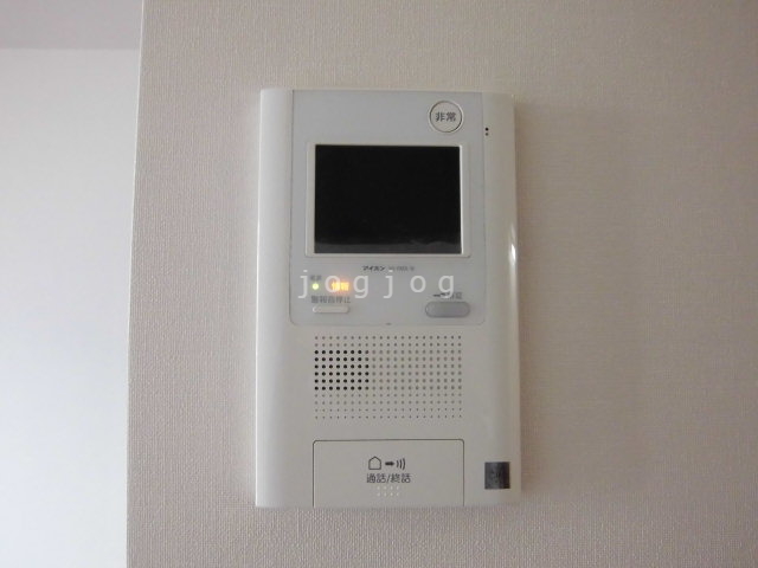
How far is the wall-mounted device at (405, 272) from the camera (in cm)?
31.0
